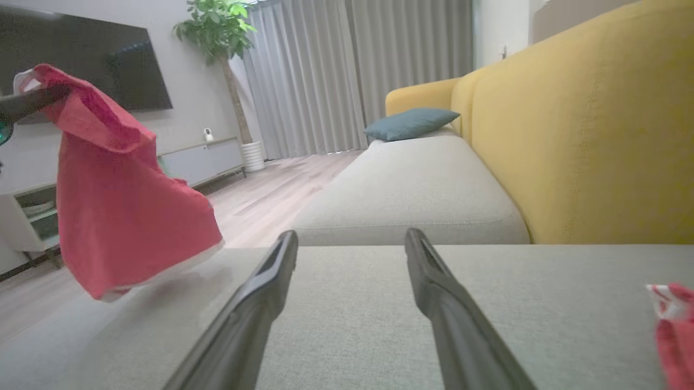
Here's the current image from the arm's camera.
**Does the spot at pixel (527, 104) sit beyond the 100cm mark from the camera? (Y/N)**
N

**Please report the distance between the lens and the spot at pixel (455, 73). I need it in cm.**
About 318cm

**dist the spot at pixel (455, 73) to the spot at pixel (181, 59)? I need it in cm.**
About 311cm

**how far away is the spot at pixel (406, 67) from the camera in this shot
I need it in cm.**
About 331cm

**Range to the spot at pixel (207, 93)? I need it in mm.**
About 3131mm

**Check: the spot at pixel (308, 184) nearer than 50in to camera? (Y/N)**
N

